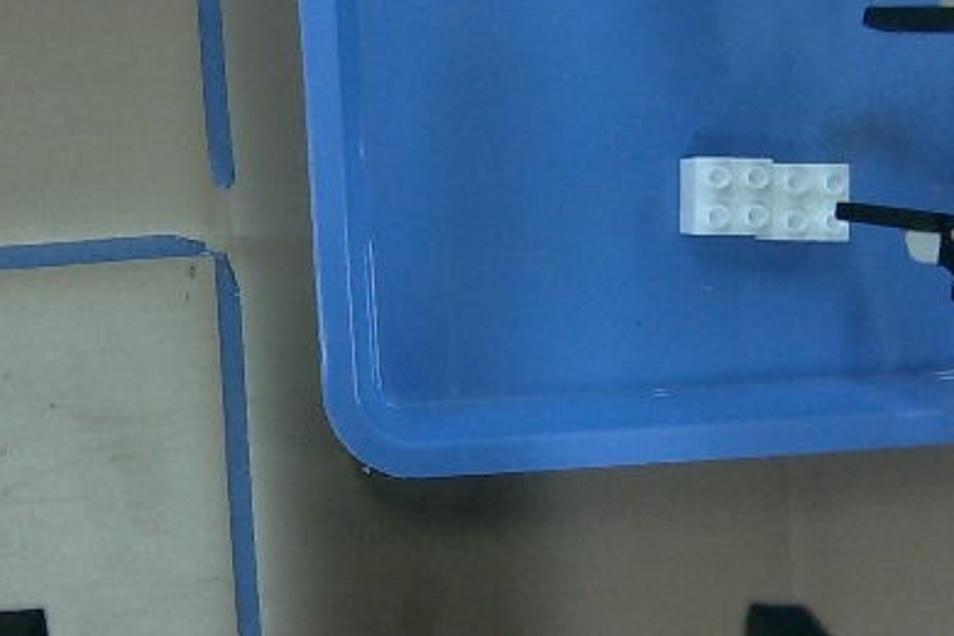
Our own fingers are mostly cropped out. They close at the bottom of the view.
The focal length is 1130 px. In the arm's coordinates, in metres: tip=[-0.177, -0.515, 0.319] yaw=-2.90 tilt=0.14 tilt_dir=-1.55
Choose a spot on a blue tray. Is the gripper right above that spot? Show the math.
Blue tray: pixel (561, 1)
Going straight down, the gripper lands at: (330, 374)
Offset right in the picture ~ 0.104 m
Offset up in the picture ~ 0.156 m
Picture right, in the arm's axes = (cos(yaw), sin(yaw)) = (cos(-2.90), sin(-2.90)) = (-0.971, -0.239)
Picture up, in the arm's axes = (-sin(yaw), cos(yaw)) = (0.239, -0.971)
Move = offset right * picture right + offset up * picture up = 0.104 * (-0.971, -0.239) + 0.156 * (0.239, -0.971) = (-0.064, -0.176) m
New position = tip + move = (-0.177, -0.515) + (-0.064, -0.176) = (-0.241, -0.691) m
Length of the move = sqrt((-0.064)**2 + (-0.176)**2) = 0.187 m
Lined up (within 0.02 m)? 0.187 >= 0.02, so no
